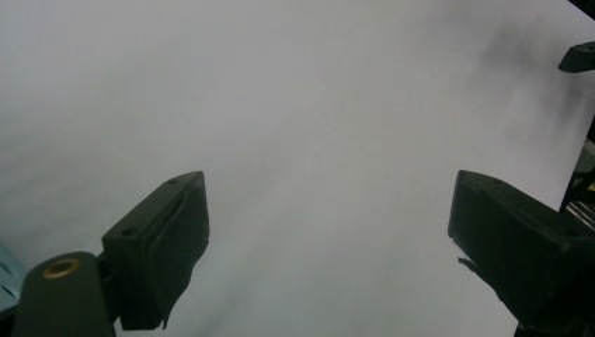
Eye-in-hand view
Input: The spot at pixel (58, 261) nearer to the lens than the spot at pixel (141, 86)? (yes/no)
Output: Yes
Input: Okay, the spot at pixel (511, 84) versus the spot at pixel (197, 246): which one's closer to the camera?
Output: The spot at pixel (197, 246)
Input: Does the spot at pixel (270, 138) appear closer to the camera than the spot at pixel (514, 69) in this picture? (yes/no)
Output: Yes
